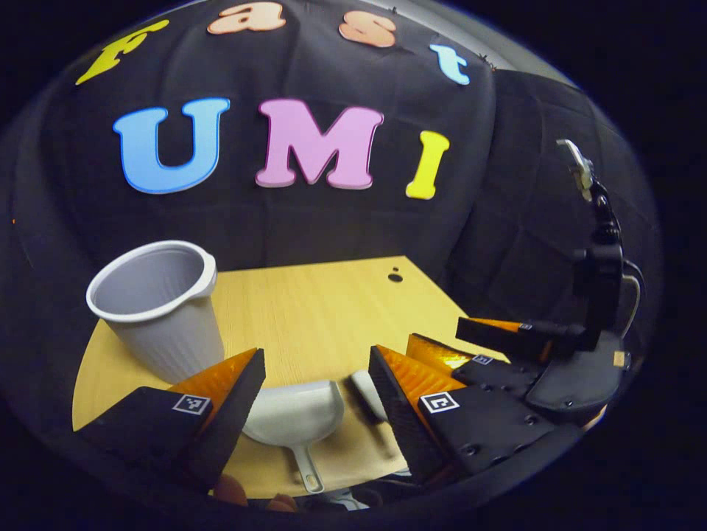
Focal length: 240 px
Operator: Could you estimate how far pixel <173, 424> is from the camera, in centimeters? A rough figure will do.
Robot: Around 4 centimeters.
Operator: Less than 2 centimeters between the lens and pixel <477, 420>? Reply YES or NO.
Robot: NO.
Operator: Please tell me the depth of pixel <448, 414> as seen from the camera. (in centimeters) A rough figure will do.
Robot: Around 6 centimeters.
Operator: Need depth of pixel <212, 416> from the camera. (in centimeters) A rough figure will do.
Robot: Around 6 centimeters.
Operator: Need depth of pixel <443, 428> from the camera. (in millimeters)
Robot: Around 55 millimeters.
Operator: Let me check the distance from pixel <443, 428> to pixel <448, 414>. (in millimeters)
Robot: Around 8 millimeters.
